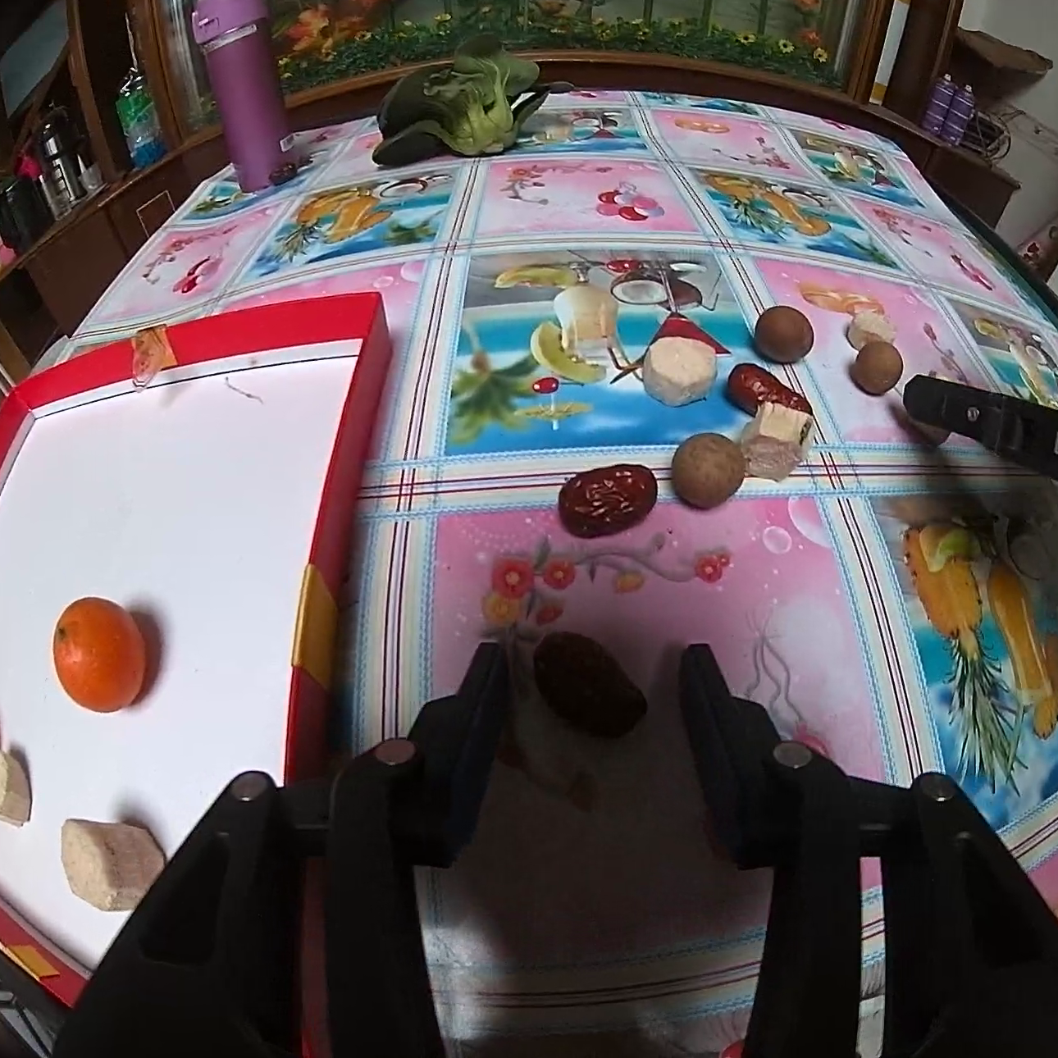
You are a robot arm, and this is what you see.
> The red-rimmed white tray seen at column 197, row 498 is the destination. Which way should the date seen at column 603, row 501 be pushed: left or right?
left
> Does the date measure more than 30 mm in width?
no
